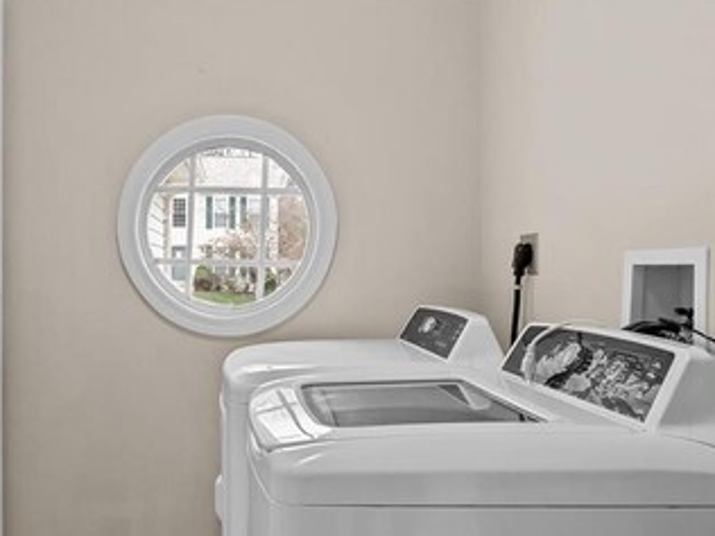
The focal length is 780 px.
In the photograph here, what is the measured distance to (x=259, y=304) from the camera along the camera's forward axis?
263cm

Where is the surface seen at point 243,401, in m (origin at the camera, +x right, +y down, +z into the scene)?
(-0.25, 0.28, 1.64)

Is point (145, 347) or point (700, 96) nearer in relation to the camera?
point (700, 96)

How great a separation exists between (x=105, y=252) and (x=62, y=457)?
0.71 metres

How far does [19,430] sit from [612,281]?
1.89 meters

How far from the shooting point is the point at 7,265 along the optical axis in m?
2.46

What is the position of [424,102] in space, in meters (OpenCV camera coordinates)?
(0.21, -0.56, 2.70)

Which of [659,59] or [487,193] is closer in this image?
[659,59]

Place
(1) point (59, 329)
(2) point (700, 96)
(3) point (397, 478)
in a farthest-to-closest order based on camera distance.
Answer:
(1) point (59, 329) > (2) point (700, 96) > (3) point (397, 478)

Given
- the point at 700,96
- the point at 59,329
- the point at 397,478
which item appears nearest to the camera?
the point at 397,478

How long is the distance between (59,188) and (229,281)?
66 cm

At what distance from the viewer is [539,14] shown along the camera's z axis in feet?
7.15

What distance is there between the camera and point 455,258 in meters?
2.72

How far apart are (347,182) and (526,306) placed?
73 centimetres

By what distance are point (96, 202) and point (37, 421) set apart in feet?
2.52

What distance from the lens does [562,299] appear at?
6.70ft

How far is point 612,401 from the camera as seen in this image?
1276mm

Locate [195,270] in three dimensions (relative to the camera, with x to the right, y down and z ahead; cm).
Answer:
(-57, 1, 265)

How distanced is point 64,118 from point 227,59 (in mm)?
583

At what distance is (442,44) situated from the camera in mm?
2708

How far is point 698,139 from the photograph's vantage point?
4.77ft

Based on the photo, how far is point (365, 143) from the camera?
267cm

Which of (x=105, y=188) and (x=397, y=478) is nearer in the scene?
(x=397, y=478)
